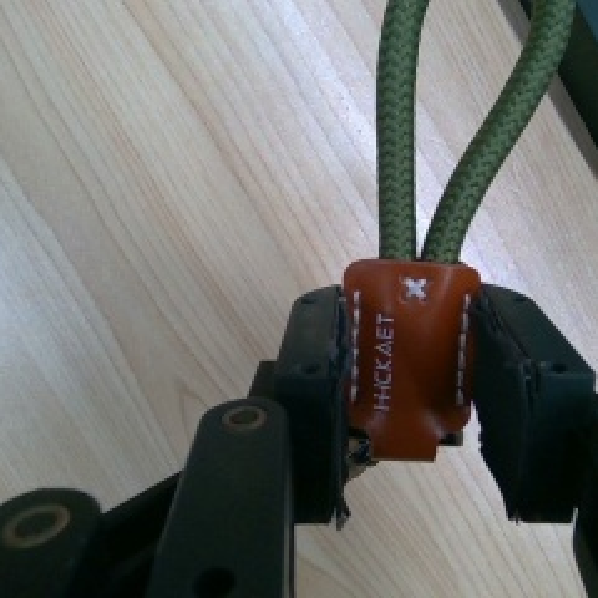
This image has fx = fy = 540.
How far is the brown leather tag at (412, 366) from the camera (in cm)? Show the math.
Physical span ≈ 3.1 cm
Endpoints: (412, 262), (412, 459)
Apparent span = 459 - 262 = 197 px
Depth = focal length · physical span / apparent span = 540 · 3.1 / 197 = 8.5 cm
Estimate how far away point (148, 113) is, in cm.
19.4
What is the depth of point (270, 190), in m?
0.199
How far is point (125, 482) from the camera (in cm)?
19.7
